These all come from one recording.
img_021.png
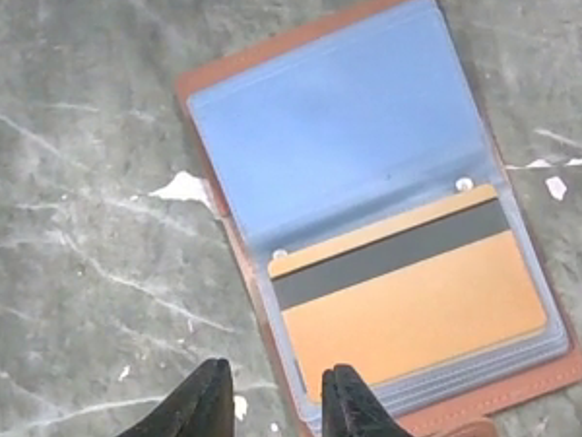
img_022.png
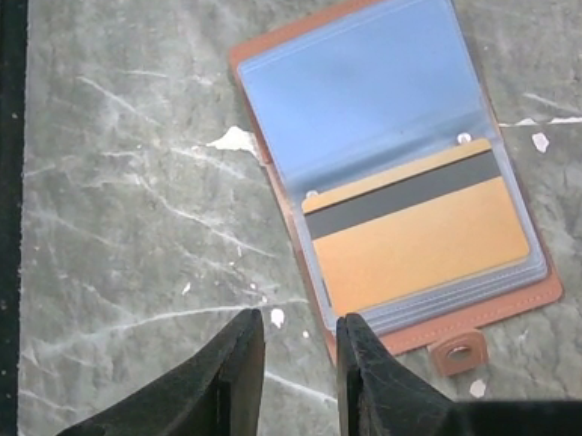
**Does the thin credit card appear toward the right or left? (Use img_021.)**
right

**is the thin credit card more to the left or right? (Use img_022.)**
right

